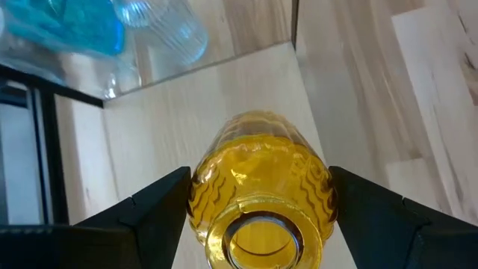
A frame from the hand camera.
Prompt: Determine how far the end effector tips are from the yellow vase at 263,212. In centimeters, please.
Response: 2.6 cm

